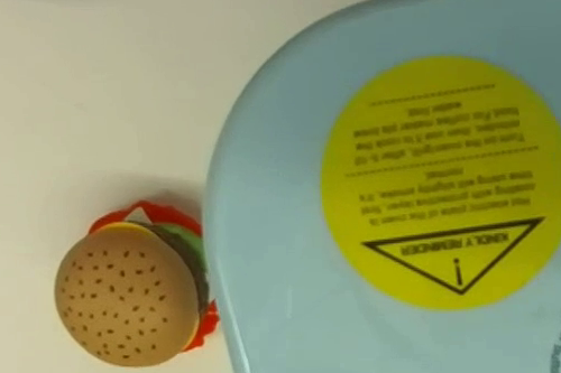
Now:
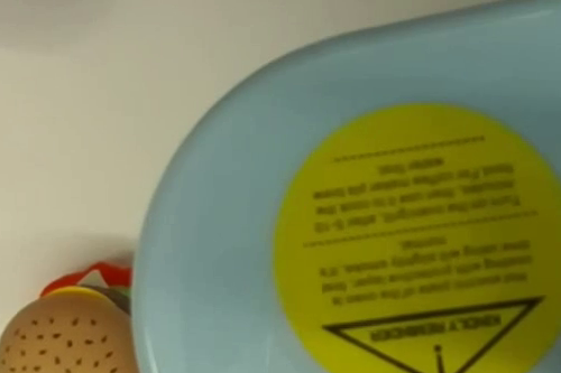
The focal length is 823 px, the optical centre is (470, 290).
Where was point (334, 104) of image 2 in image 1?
[371, 58]
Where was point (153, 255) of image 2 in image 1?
[220, 187]
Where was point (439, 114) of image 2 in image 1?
[457, 66]
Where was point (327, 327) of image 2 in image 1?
[365, 243]
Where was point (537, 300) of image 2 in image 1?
[539, 220]
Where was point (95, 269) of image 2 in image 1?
[139, 207]
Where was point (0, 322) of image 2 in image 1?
[56, 254]
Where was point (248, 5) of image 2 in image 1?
out of view
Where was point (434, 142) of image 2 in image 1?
[454, 89]
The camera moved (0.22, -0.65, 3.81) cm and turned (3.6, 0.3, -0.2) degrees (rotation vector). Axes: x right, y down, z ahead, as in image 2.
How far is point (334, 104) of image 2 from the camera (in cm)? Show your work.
Same point in image 1: (371, 58)
Lens distortion: small
With the camera's turn undone = (371, 58) rotated by (-3.6, -0.3, 0.2) degrees = (369, 112)
Shift in x = 369 - 334 = 35 px
Pixels from centre = 369 - 470 = -101 px
Depth = (focal length * move right - pixels from centre * move ahead) / shift = (823 * 0.22 - (-101) * 3.81) / 35 = (181.06 - (-384.81)) / 35 = 565.87 / 35 = 16.2 cm
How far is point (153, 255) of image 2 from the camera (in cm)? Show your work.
Same point in image 1: (220, 187)
Lens distortion: small
With the camera's turn undone = (220, 187) rotated by (-3.6, -0.3, 0.2) degrees = (217, 238)
Shift in x = 217 - 153 = 64 px
Pixels from centre = 217 - 470 = -253 px
Depth = (focal length * move right - pixels from centre * move ahead) / shift = (823 * 0.22 - (-253) * 3.81) / 64 = (181.06 - (-963.93)) / 64 = 1144.99 / 64 = 17.9 cm
